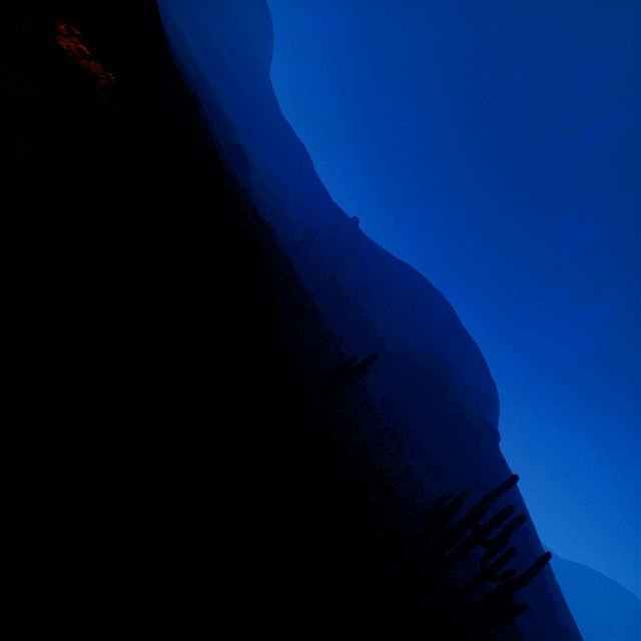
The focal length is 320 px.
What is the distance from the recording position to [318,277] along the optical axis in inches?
2335

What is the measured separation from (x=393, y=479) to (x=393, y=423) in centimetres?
1828

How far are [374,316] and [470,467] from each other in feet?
107

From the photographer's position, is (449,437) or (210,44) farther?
(210,44)

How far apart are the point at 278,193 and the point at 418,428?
61419 millimetres

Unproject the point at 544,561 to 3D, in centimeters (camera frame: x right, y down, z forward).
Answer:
(808, 870, 1157)

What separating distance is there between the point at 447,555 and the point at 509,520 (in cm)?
2752

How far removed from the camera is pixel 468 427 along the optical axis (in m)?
52.6

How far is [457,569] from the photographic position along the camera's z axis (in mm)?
21484

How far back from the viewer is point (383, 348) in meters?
57.7

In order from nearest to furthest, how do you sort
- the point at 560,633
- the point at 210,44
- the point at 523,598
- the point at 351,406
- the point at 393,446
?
1. the point at 351,406
2. the point at 393,446
3. the point at 523,598
4. the point at 560,633
5. the point at 210,44

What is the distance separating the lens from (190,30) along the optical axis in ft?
234

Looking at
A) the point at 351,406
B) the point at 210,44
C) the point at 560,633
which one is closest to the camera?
the point at 351,406

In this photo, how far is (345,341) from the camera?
49.5 meters

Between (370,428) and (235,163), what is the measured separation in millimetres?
41704

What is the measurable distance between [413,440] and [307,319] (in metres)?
27.4

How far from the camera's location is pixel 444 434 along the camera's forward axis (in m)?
47.6

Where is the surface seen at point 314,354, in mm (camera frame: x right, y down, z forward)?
(-433, 2640, 25219)

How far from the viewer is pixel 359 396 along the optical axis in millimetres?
28688

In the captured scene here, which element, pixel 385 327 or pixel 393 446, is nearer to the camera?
pixel 393 446

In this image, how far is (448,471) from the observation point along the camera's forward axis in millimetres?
42719

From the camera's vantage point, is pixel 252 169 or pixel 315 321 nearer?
pixel 315 321

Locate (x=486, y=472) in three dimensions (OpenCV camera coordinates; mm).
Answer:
(25164, 23036, 48656)
